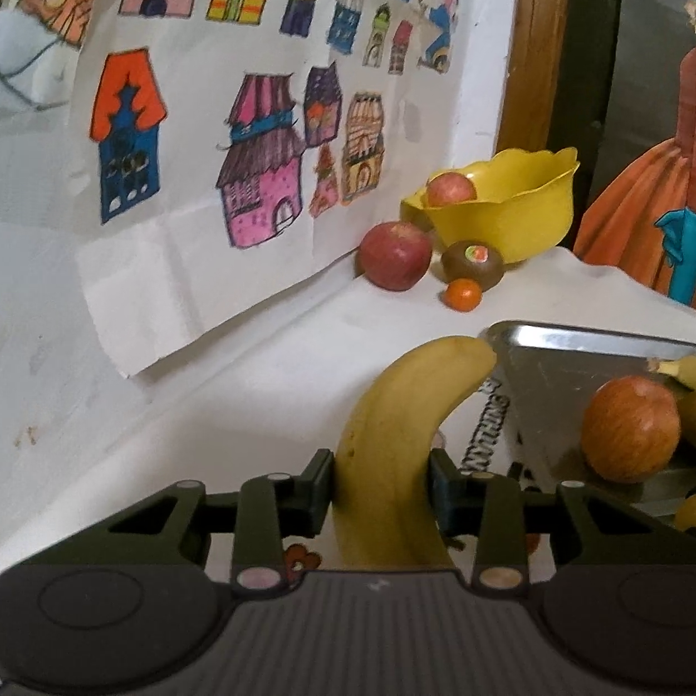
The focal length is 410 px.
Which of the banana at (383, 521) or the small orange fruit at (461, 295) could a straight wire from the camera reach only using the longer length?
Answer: the small orange fruit
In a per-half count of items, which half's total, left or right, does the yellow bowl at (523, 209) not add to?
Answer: left
